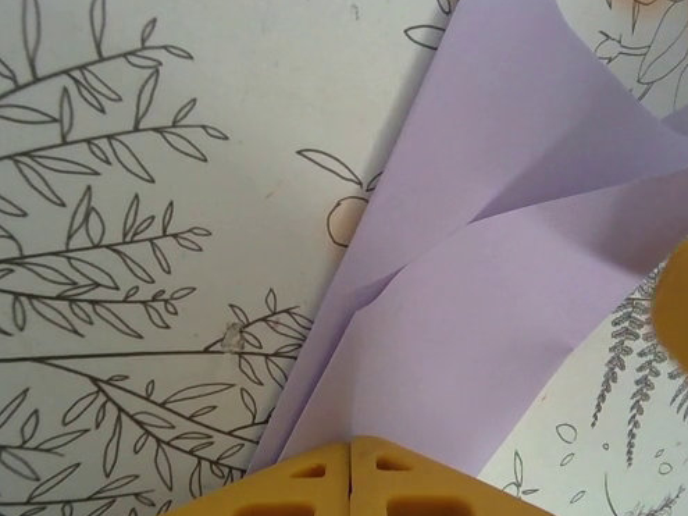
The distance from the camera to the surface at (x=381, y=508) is 67 mm.
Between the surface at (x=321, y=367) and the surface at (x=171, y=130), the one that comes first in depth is the surface at (x=171, y=130).
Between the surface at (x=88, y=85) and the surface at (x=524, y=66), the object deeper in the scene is the surface at (x=524, y=66).
